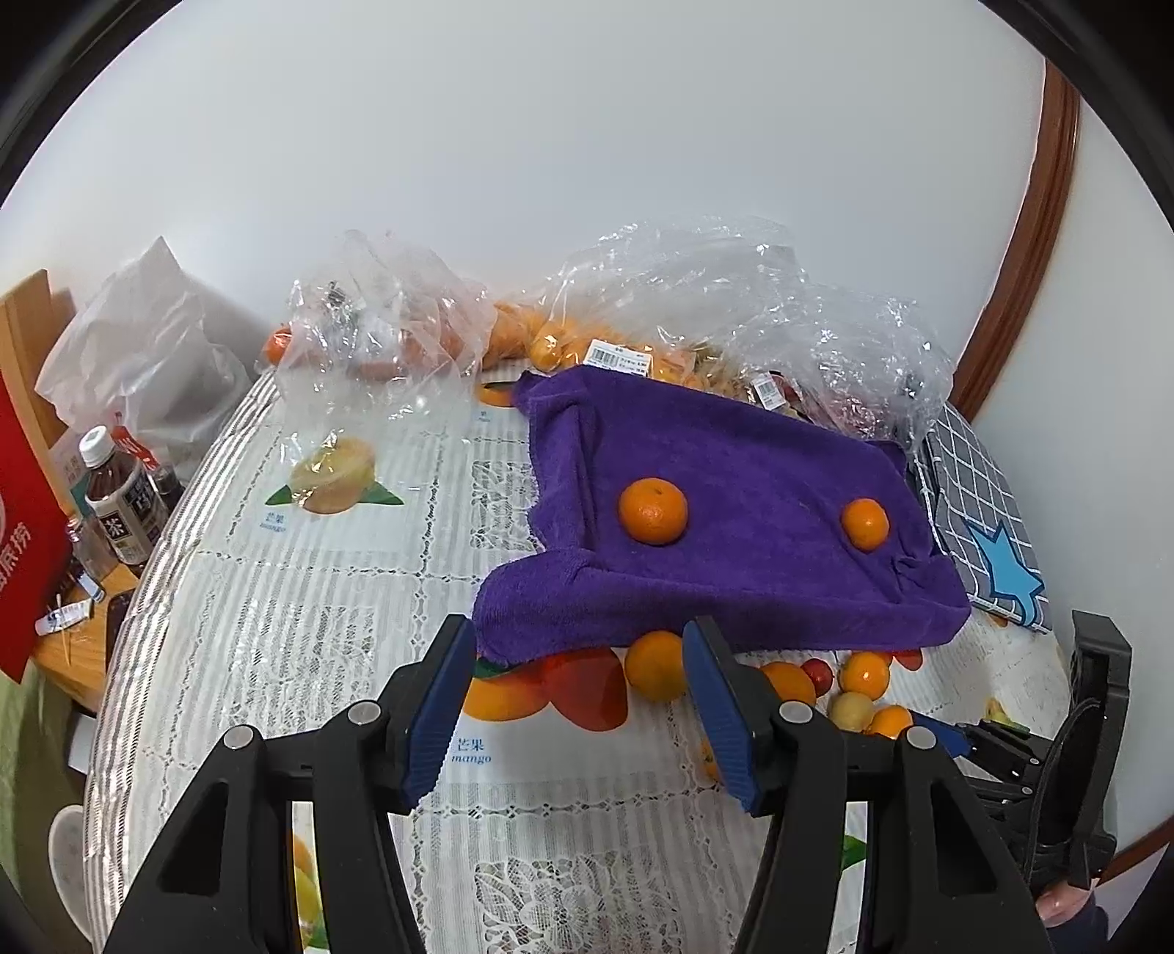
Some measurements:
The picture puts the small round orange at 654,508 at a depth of 10 inches.
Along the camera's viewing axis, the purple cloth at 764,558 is 11 inches out.
